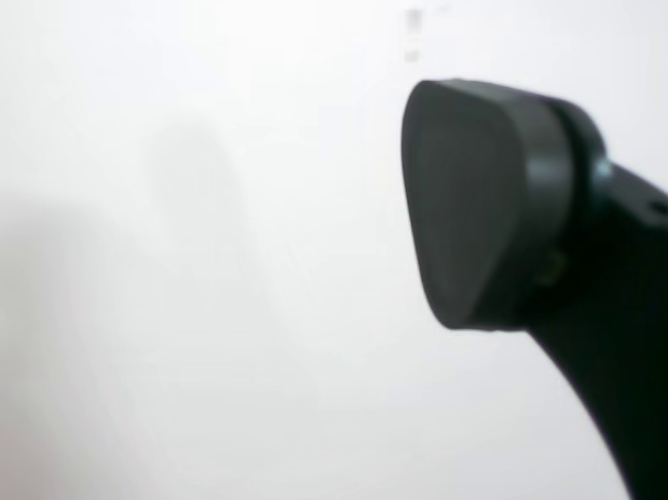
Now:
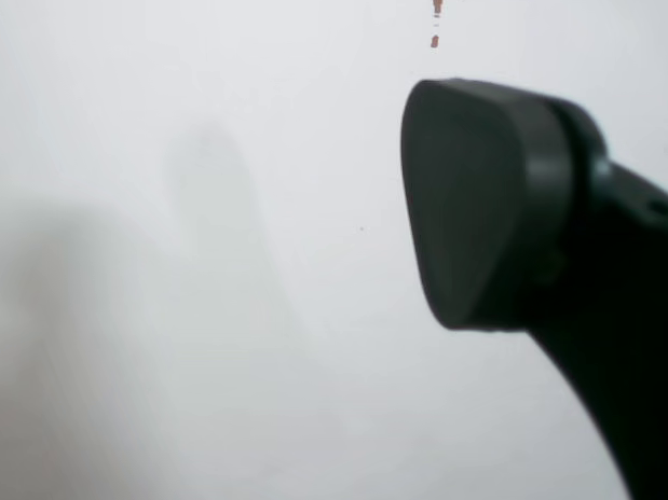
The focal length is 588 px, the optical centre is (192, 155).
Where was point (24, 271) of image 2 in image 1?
[8, 270]
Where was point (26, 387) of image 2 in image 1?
[8, 387]
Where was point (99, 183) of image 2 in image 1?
[85, 185]
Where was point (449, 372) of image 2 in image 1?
[425, 374]
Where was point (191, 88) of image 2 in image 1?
[178, 94]
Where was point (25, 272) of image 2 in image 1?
[9, 272]
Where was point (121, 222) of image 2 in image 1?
[106, 224]
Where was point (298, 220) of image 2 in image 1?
[281, 225]
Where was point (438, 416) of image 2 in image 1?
[414, 417]
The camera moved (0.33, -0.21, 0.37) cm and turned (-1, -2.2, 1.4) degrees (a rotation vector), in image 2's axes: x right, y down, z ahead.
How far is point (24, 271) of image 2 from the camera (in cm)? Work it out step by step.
Match in image 1: (8, 270)
Lens distortion: small
Corrected for the turn = (8, 270) rotated by (1, 2.2, -1.4) degrees = (36, 262)
Shift in x = 36 - 24 = 12 px
Pixels from centre = 36 - 192 = -156 px
Depth = (focal length * move right - pixels from centre * move ahead) / shift = (588 * 0.33 - (-156) * 0.37) / 12 = (194.04 - (-57.72)) / 12 = 251.76 / 12 = 21.0 cm
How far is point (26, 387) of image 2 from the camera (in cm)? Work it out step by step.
Match in image 1: (8, 387)
Lens distortion: small
Corrected for the turn = (8, 387) rotated by (1, 2.2, -1.4) degrees = (39, 377)
Shift in x = 39 - 26 = 13 px
Pixels from centre = 39 - 192 = -153 px
Depth = (focal length * move right - pixels from centre * move ahead) / shift = (588 * 0.33 - (-153) * 0.37) / 13 = (194.04 - (-56.61)) / 13 = 250.65 / 13 = 19.3 cm
